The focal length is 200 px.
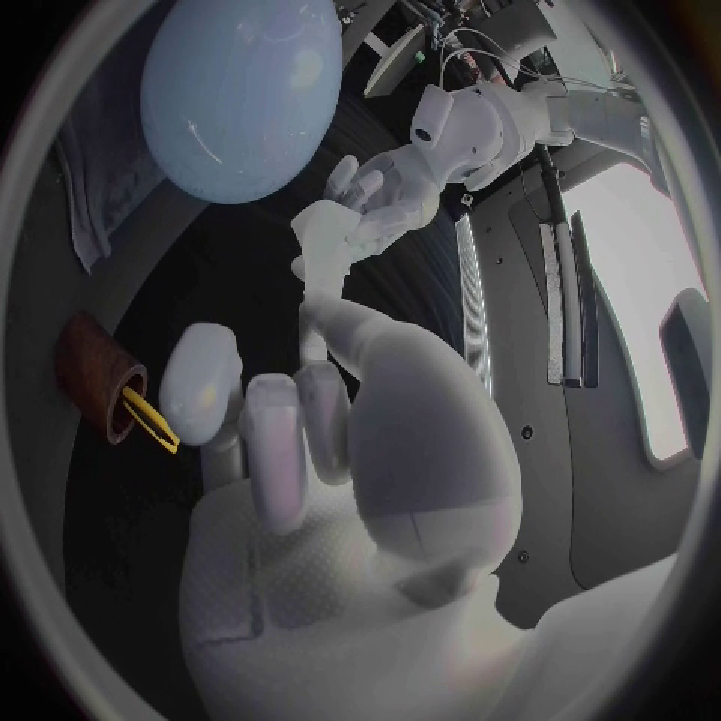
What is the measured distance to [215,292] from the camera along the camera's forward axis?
53.6 centimetres

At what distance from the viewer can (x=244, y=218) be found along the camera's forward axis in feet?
2.057

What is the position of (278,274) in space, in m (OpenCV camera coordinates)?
(-0.280, -0.255, 0.690)

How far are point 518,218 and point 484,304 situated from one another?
100.2 cm

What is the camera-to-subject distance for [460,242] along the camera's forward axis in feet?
7.298

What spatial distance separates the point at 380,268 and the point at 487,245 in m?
1.717

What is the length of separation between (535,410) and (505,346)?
50.9cm

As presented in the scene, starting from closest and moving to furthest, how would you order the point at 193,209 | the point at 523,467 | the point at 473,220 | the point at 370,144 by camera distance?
the point at 193,209, the point at 523,467, the point at 370,144, the point at 473,220

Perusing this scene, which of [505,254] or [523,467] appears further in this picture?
[505,254]

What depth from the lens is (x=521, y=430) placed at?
1.074 meters

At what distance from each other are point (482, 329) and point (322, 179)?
1601 mm

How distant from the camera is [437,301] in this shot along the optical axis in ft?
4.820

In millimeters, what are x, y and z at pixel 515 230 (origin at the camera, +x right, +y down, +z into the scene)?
(1723, -1112, 1585)

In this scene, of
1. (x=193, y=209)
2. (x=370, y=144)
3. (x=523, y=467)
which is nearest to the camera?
(x=193, y=209)

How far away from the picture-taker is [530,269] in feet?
4.413

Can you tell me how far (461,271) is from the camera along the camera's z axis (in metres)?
2.042

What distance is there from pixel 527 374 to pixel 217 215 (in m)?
1.922

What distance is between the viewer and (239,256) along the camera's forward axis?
23.67 inches

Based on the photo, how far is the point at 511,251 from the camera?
62.13 inches

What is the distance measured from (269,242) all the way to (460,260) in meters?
2.225

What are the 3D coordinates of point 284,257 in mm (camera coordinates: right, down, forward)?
(-270, -318, 716)

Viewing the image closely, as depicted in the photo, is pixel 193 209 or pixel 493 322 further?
pixel 493 322

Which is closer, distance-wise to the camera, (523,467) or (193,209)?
(193,209)
